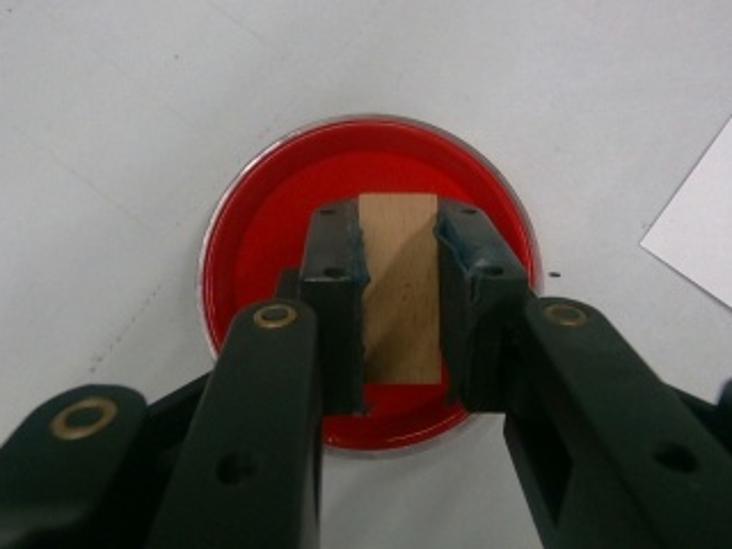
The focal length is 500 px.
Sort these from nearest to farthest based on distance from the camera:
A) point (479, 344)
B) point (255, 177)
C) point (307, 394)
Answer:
point (307, 394) < point (479, 344) < point (255, 177)

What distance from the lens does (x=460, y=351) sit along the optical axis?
0.089 m

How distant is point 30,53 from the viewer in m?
0.135

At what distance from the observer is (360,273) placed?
8.5 cm

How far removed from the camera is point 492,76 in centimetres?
13.2

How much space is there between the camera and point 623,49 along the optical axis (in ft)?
0.432

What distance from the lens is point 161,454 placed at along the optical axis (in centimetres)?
6.8

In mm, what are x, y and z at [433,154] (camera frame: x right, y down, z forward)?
(16, -28, 117)

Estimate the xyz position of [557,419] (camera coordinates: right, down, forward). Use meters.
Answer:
(0.025, 0.019, 0.065)

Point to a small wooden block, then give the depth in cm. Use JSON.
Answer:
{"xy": [403, 284], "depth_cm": 10.0}

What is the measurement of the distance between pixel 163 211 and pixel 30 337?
0.047 m

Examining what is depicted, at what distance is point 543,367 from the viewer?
0.230ft

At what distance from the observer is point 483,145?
0.130 metres

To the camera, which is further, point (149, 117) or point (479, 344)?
point (149, 117)

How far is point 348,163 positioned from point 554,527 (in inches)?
3.34

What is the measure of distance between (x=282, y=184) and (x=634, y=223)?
0.090m
